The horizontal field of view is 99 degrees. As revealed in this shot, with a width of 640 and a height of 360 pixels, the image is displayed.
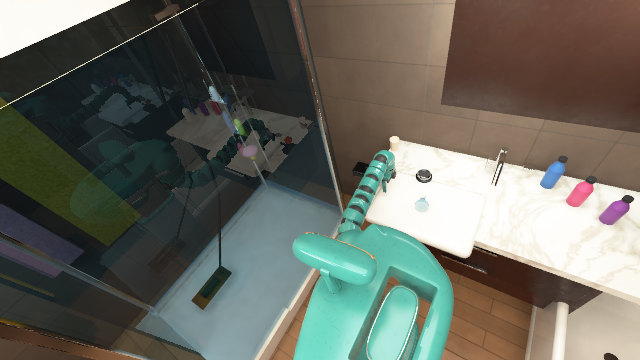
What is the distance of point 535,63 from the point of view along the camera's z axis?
4.078ft

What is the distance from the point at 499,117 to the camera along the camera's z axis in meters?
1.503

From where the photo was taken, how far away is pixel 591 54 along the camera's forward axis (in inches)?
44.19

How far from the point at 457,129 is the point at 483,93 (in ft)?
0.912

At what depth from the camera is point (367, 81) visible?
1786mm

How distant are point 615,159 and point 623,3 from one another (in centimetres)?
74.2

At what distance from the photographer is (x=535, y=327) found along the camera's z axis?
5.518 ft

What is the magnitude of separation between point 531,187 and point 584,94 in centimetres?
52.4

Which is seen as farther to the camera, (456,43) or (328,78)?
(328,78)

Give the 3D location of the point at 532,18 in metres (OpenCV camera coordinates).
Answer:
(0.878, -0.667, 1.139)

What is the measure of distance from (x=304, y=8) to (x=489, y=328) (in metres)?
2.437

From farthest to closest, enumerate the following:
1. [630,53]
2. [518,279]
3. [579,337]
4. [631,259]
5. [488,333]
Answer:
[488,333] > [579,337] > [518,279] > [631,259] > [630,53]

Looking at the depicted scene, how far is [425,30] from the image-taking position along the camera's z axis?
1387 millimetres

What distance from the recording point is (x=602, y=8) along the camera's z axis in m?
1.016

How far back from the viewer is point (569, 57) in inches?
45.89

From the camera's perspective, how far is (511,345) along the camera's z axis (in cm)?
183.2

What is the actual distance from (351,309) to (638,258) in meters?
1.355

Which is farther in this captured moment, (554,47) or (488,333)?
(488,333)

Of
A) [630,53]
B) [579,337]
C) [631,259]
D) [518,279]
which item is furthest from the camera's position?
[579,337]

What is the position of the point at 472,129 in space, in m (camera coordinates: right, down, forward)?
(0.906, -0.300, 1.638)

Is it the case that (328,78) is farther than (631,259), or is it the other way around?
(328,78)

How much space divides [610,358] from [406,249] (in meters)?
1.684

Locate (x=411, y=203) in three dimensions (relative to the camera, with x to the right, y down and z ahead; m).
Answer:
(0.532, 0.137, 1.602)
